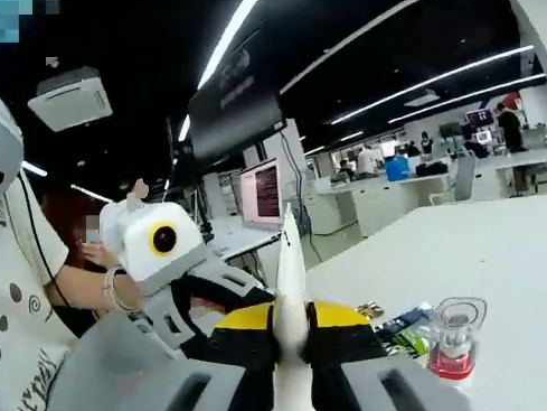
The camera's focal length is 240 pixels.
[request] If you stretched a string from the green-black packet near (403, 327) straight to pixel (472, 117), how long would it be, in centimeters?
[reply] 529.9 centimeters.
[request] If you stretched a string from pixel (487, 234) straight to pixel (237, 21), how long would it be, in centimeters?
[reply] 233.2 centimeters.
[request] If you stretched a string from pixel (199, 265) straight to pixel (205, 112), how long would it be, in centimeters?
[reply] 86.0 centimeters.
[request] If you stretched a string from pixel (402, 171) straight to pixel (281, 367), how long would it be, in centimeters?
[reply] 292.5 centimeters.
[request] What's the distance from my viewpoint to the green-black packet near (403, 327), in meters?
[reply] 0.306 meters.
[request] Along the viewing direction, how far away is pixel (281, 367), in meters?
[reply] 0.084 meters.
